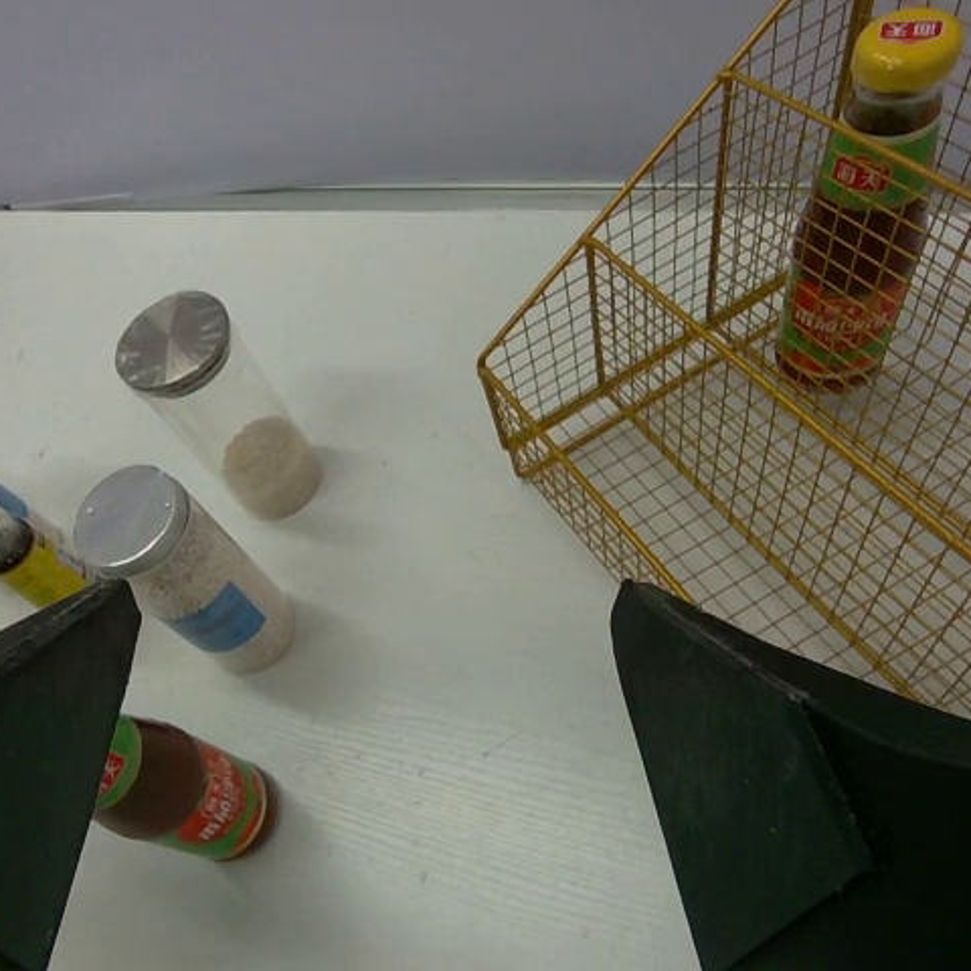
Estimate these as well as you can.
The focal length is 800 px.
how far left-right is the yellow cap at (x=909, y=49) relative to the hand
18.7 centimeters to the right
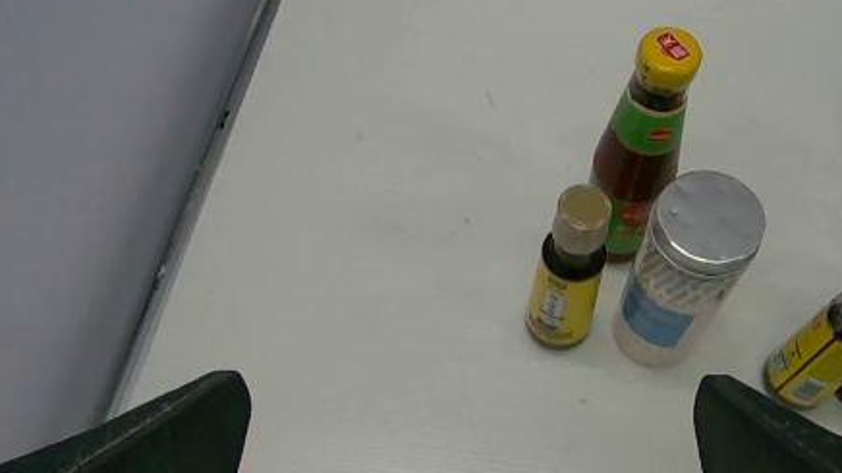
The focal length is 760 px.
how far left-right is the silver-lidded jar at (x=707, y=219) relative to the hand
10.9 centimeters to the right
